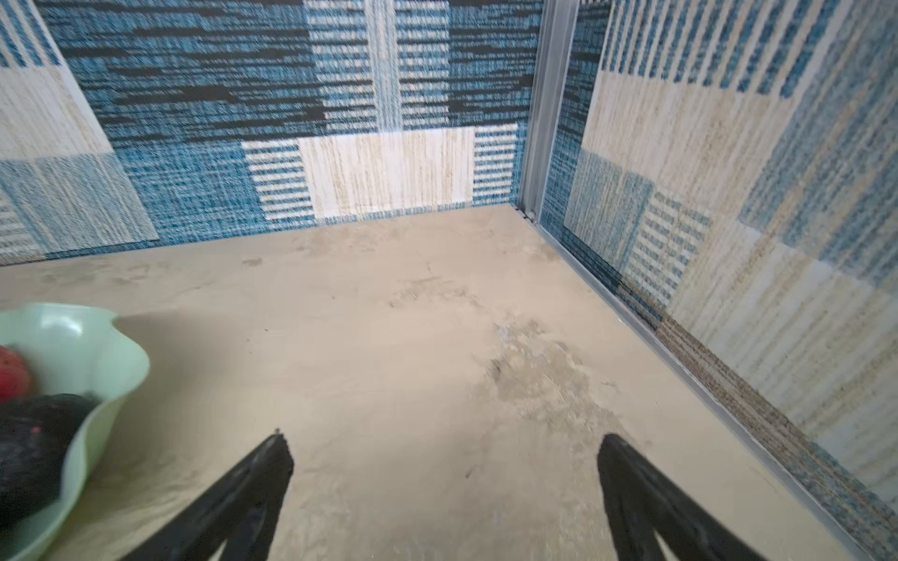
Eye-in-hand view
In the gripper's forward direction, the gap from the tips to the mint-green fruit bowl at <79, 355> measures 4.5 inches.
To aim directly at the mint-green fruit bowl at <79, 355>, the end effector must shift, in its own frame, down.
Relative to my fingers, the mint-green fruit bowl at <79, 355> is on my left.
